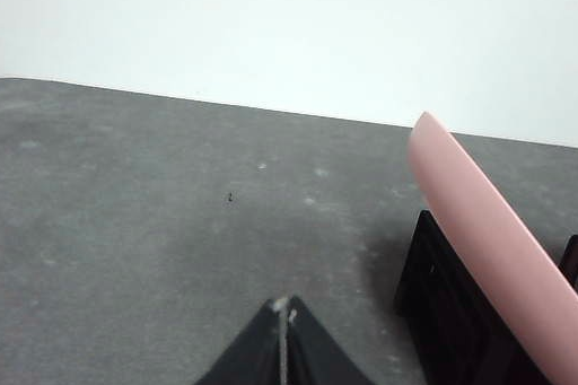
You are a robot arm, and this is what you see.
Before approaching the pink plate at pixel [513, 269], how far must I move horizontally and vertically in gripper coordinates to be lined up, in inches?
right: 3 in, down: 1 in
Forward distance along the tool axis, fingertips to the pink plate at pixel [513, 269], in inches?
approx. 3 in
